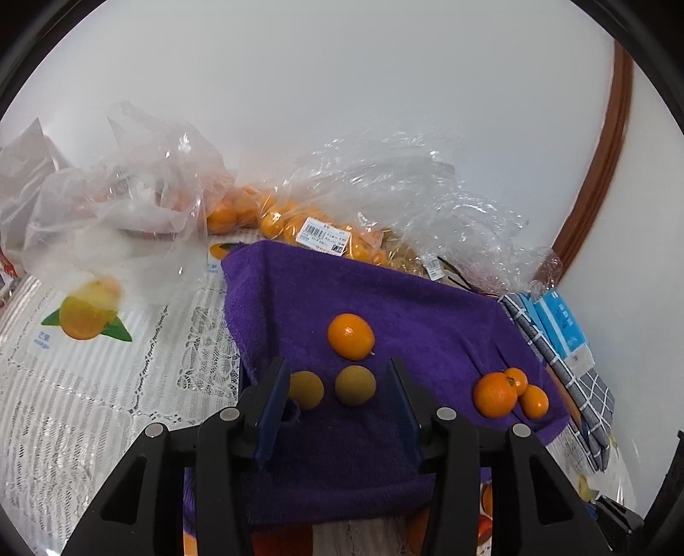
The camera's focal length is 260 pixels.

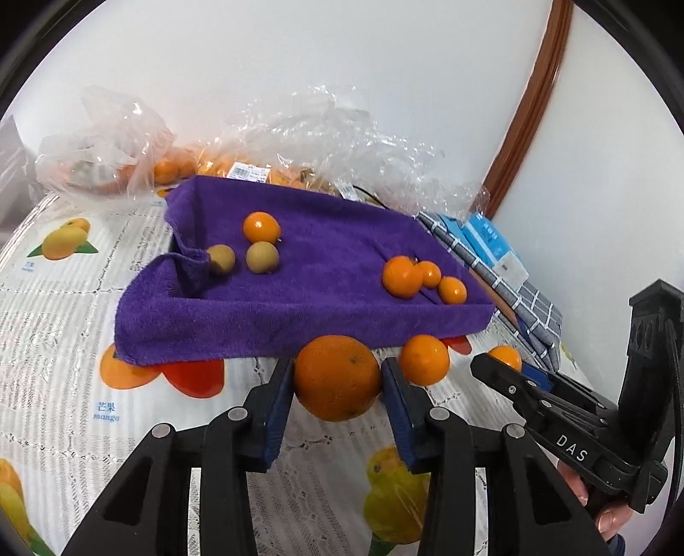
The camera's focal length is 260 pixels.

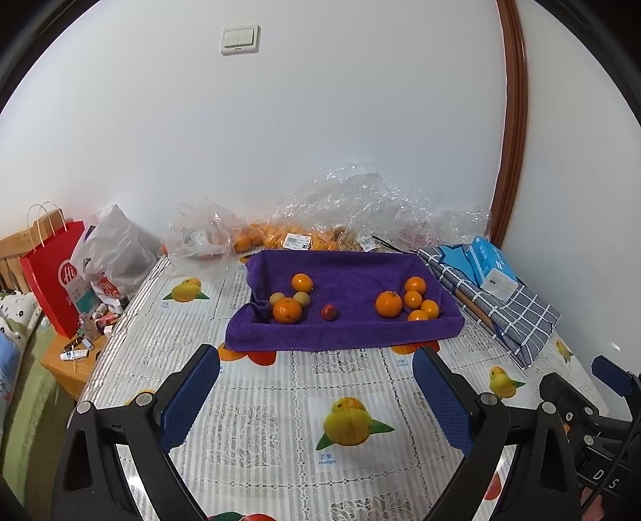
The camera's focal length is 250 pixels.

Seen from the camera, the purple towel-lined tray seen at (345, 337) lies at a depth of 31 centimeters.
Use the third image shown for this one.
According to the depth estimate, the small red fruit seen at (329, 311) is 36 centimeters from the camera.
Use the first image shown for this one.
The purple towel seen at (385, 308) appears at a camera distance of 27 centimeters.
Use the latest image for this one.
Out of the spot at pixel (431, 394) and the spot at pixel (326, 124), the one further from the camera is the spot at pixel (326, 124).
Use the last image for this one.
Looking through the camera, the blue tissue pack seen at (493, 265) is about 40 centimeters away.
